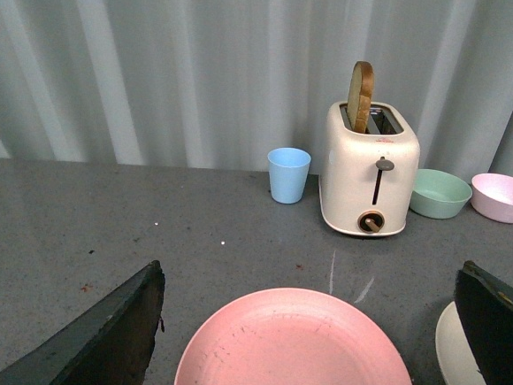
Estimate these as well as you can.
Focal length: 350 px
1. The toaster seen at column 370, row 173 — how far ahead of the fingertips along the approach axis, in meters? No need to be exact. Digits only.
0.38
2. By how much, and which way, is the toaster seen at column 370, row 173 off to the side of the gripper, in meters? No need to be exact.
right by 0.13
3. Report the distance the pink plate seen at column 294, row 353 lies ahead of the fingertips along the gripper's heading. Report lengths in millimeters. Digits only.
180
